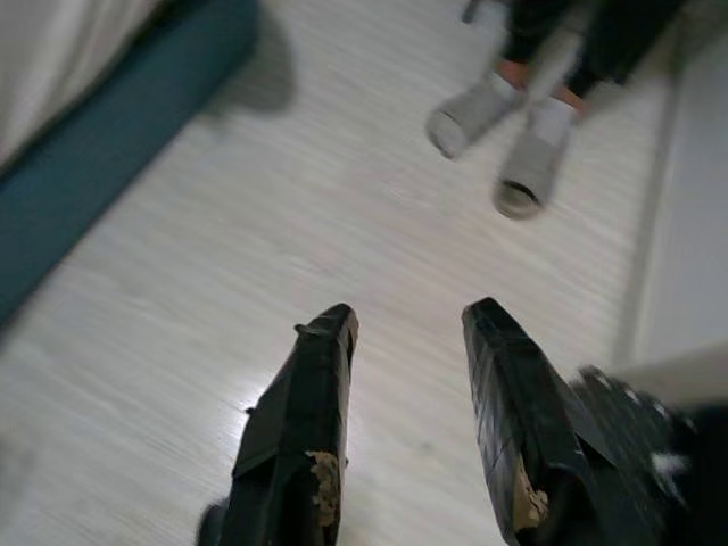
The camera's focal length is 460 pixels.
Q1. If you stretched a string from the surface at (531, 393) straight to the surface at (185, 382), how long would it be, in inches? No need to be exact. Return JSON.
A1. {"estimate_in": 28}

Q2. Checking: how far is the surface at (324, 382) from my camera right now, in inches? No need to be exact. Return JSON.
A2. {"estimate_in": 3}

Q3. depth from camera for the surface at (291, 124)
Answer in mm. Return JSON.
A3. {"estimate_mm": 931}

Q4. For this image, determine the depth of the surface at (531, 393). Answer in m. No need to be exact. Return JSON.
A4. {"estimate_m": 0.07}

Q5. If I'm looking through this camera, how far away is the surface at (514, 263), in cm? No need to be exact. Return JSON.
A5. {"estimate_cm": 88}

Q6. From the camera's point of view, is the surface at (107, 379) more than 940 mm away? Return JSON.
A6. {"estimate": false}

